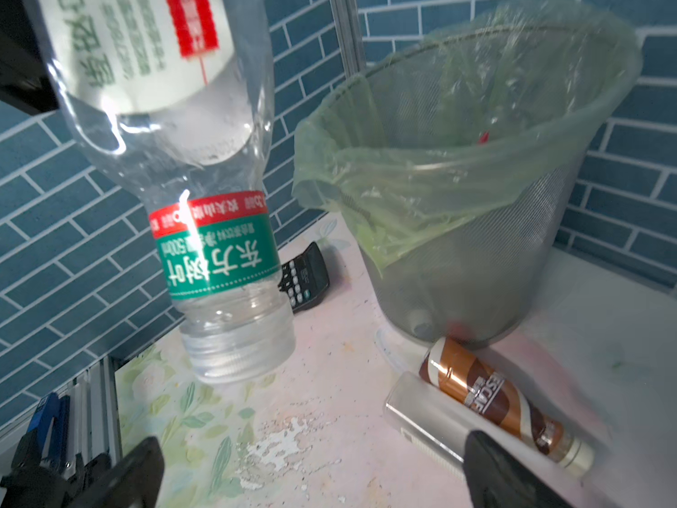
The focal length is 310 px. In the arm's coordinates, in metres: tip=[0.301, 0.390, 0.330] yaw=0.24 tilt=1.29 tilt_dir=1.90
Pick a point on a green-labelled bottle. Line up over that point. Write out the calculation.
Green-labelled bottle: pixel (196, 202)
Where the gripper would land: below the image
Offset right in the image ≈ -0.014 m
Offset up in the image ≈ 0.047 m
Image right, in the arm's axes = (cos(yaw), sin(yaw)) = (cos(0.24), sin(0.24)) = (0.971, 0.238)
Image up, in the arm's axes = (-sin(yaw), cos(yaw)) = (-0.238, 0.971)
Move = offset right × image right + offset up × image up = -0.014 × (0.971, 0.238) + 0.047 × (-0.238, 0.971) = (-0.025, 0.042) m
Target = tip + move = (0.301, 0.390) + (-0.025, 0.042) = (0.276, 0.432) m
Distance to move = √((-0.025)² + 0.042²) = 0.049 m
Lined up to begin with (within 0.02 m)? 0.049 ≥ 0.02, so no
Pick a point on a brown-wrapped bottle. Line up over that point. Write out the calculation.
Brown-wrapped bottle: pixel (488, 399)
Where the gripper would land: below the image
Offset right in the image ≈ 0.120 m
Offset up in the image ≈ 0.114 m
Image right, in the arm's axes = (cos(yaw), sin(yaw)) = (cos(0.24), sin(0.24)) = (0.971, 0.238)
Image up, in the arm's axes = (-sin(yaw), cos(yaw)) = (-0.238, 0.971)
Move = offset right × image right + offset up × image up = 0.120 × (0.971, 0.238) + 0.114 × (-0.238, 0.971) = (0.089, 0.139) m
Target = tip + move = (0.301, 0.390) + (0.089, 0.139) = (0.390, 0.529) m
Distance to move = √(0.089² + 0.139²) = 0.165 m
Lined up to begin with (within 0.02 m)? 0.165 ≥ 0.02, so no
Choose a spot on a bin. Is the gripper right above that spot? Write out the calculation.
Bin: pixel (479, 227)
Where the gripper would land: below the image
Offset right in the image ≈ 0.124 m
Offset up in the image ≈ 0.175 m
Image right, in the arm's axes = (cos(yaw), sin(yaw)) = (cos(0.24), sin(0.24)) = (0.971, 0.238)
Image up, in the arm's axes = (-sin(yaw), cos(yaw)) = (-0.238, 0.971)
Move = offset right × image right + offset up × image up = 0.124 × (0.971, 0.238) + 0.175 × (-0.238, 0.971) = (0.079, 0.199) m
Target = tip + move = (0.301, 0.390) + (0.079, 0.199) = (0.380, 0.589) m
Distance to move = √(0.079² + 0.199²) = 0.214 m
Lined up (within 0.02 m)? 0.214 ≥ 0.02, so no
